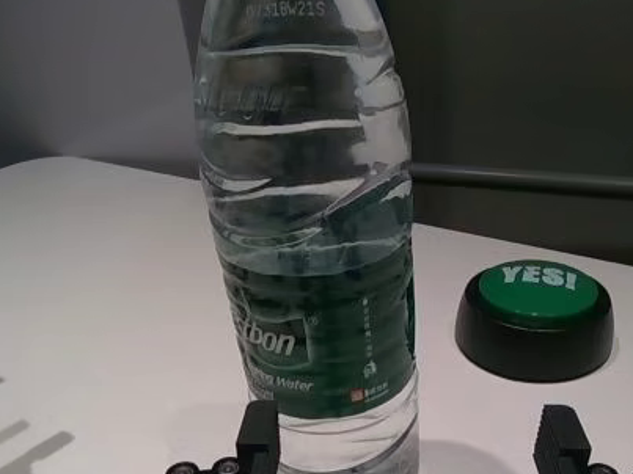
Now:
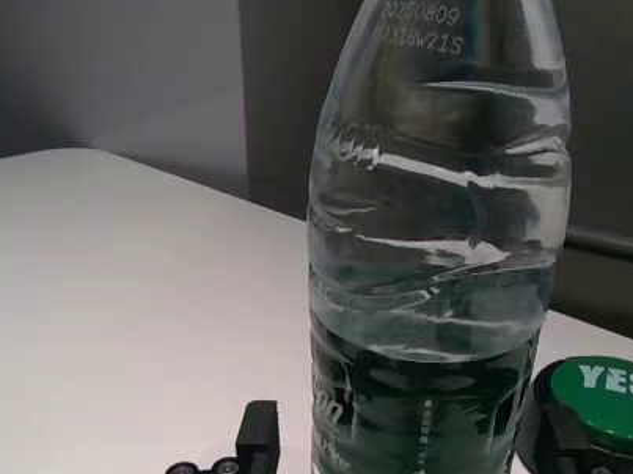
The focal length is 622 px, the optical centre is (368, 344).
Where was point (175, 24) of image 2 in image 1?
[123, 28]
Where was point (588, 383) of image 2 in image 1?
[508, 279]
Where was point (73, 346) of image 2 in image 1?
[73, 317]
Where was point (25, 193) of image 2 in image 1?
[8, 202]
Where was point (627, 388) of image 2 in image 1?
[540, 278]
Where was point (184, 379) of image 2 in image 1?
[173, 329]
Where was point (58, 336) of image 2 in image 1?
[59, 312]
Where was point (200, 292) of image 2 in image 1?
[178, 262]
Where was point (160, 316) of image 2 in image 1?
[146, 285]
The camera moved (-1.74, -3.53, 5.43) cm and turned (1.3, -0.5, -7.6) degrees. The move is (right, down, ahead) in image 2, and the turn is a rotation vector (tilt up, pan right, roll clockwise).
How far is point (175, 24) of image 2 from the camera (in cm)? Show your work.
Same point in image 1: (123, 28)
Lens distortion: small
With the camera's turn undone = (123, 28) rotated by (-1.3, 0.5, 7.6) degrees = (174, 18)
Parallax in y = 18 - 24 = -6 px, too small to triangulate
Estimated depth ≈ 55.2 cm
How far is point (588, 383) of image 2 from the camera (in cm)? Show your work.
Same point in image 1: (508, 279)
Lens distortion: small
With the camera's turn undone = (508, 279) rotated by (-1.3, 0.5, 7.6) degrees = (520, 313)
Parallax in y = 313 - 383 = -70 px
Pixels from centre = 313 - 344 = -31 px
Depth = (focal length × move down - pixels from centre × move ahead) / parallax = (622 × (-3.53) - (-31) × 5.43) / (-70) = (-2195.66 - (-168.33)) / (-70) = -2027.33 / (-70) = 29.0 cm
